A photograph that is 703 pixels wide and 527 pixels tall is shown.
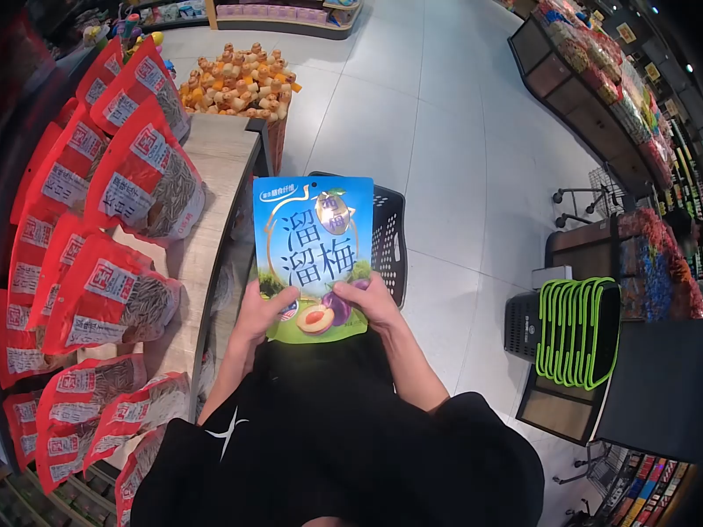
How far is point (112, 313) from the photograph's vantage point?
0.966 ft

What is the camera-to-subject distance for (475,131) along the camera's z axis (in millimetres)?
1955

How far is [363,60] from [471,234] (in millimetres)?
1661

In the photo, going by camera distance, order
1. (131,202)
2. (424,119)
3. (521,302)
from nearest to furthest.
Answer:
(131,202) → (521,302) → (424,119)

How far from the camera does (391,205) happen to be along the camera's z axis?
3.569 feet

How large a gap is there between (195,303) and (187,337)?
7.6 centimetres

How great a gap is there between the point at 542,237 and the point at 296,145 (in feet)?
6.796

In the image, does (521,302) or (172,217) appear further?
(521,302)

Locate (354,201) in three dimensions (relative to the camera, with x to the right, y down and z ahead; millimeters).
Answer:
(5, -90, 389)

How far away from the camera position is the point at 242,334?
358 mm

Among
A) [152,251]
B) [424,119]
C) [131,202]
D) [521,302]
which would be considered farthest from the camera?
[424,119]

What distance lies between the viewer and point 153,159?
327mm

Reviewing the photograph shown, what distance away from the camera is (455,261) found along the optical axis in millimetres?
1639

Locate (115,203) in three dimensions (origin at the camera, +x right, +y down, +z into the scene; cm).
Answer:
(-35.5, -9.7, 28.9)

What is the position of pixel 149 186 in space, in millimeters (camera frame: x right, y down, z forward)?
(-331, -132, 345)

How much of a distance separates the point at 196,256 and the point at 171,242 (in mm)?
71

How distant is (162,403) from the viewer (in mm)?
353

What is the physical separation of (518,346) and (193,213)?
182.9cm

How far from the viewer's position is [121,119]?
12.72 inches

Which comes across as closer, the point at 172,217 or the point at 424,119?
the point at 172,217

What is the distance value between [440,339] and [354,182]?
1.439 metres

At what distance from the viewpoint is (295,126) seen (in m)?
1.582

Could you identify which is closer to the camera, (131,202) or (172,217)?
(131,202)
